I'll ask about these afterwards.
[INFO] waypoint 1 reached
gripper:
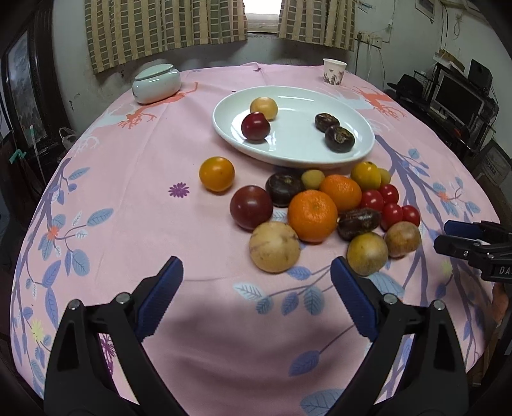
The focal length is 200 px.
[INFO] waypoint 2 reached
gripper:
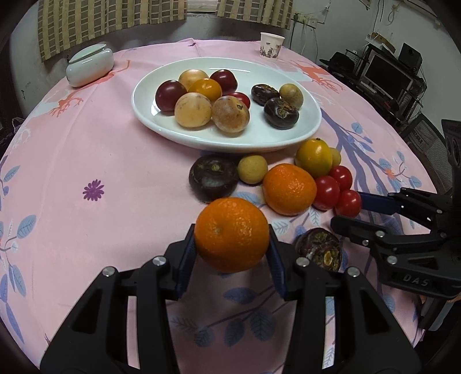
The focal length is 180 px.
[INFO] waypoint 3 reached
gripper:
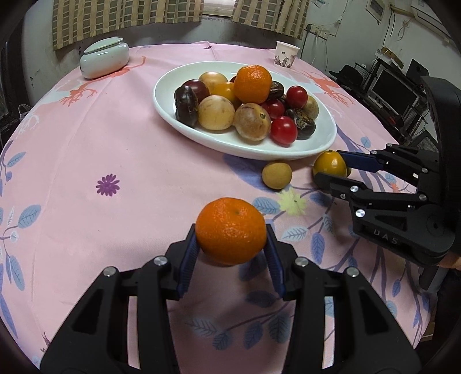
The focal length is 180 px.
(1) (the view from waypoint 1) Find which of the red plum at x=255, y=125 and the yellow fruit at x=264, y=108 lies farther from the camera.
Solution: The yellow fruit.
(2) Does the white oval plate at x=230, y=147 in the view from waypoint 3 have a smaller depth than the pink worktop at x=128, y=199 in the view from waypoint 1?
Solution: Yes.
